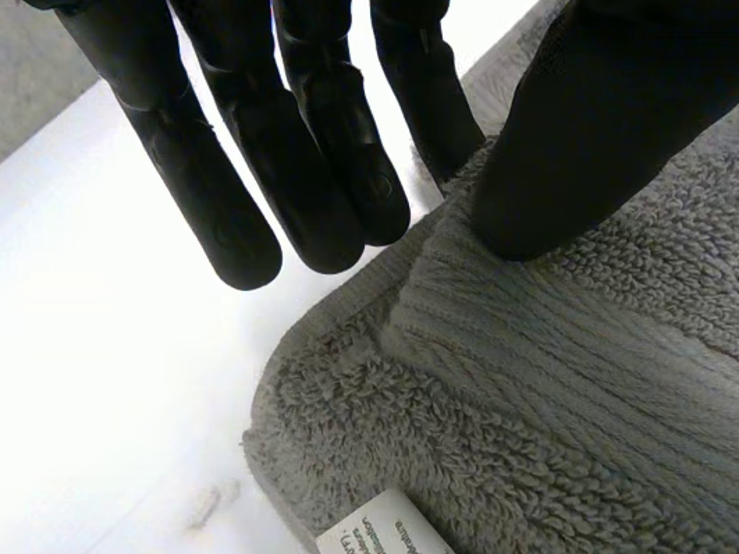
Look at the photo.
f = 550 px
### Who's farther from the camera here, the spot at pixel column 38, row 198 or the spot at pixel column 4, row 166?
The spot at pixel column 4, row 166.

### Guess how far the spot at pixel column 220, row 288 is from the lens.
About 0.288 meters.

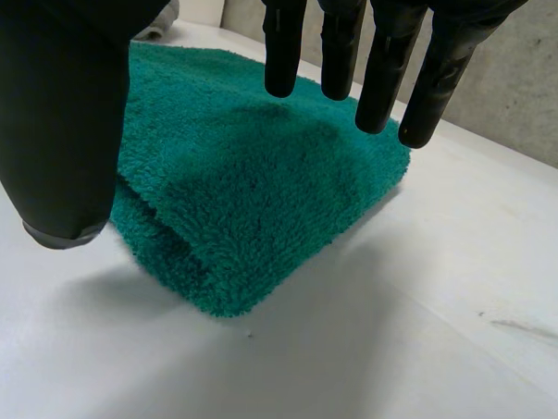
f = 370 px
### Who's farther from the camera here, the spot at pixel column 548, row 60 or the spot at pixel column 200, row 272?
The spot at pixel column 548, row 60.

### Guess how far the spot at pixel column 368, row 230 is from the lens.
About 0.210 meters.

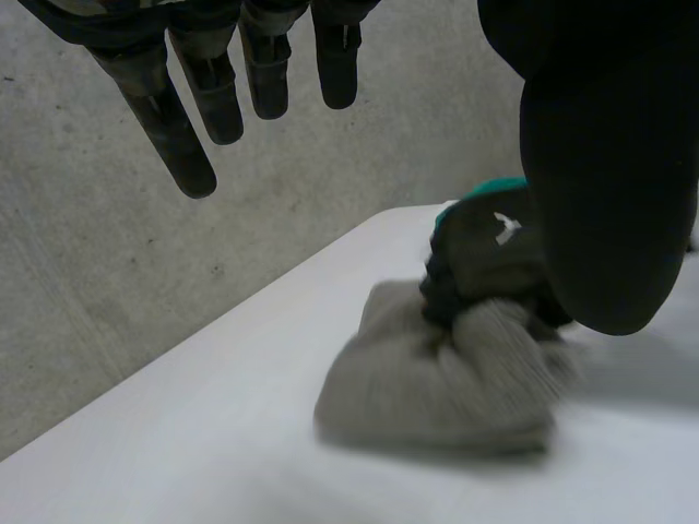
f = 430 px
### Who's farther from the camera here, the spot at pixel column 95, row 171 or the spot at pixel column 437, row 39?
The spot at pixel column 437, row 39.

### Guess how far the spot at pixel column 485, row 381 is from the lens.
About 0.275 meters.

